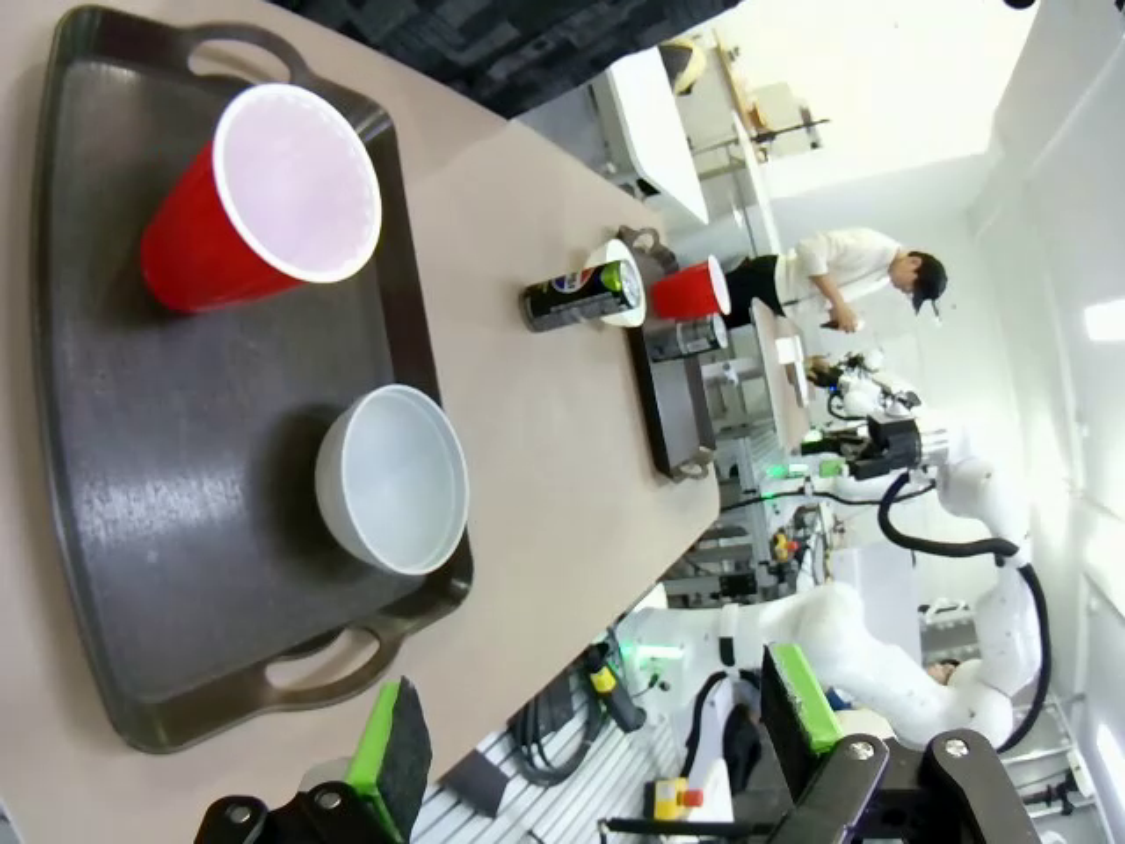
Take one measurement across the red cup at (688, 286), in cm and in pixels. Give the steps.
Real size ~ 8.1 cm
Opposite edges: (684, 269), (696, 318)
Apparent size = sqrt((696 - 684)**2 + (318 - 269)**2) = 50 px
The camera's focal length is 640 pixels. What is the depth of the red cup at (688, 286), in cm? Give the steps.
Distance from the camera = focal length * real size / apparent size = 640 * 8.1 / 50 = 103.7 cm
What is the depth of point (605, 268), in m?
0.615
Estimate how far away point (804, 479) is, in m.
2.903
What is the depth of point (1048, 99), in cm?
265.4
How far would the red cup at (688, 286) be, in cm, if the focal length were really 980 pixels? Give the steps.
Distance from the camera = focal length * real size / apparent size = 980 * 8.1 / 50 = 158.8 cm
